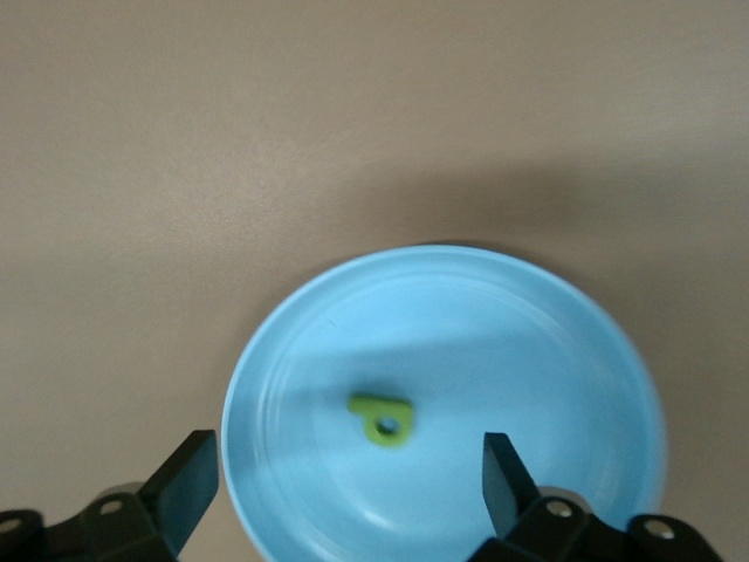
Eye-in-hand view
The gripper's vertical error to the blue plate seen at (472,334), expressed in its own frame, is 0.035 m up.
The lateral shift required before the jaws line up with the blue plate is 0.055 m right.
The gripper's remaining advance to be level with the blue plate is 0.054 m.
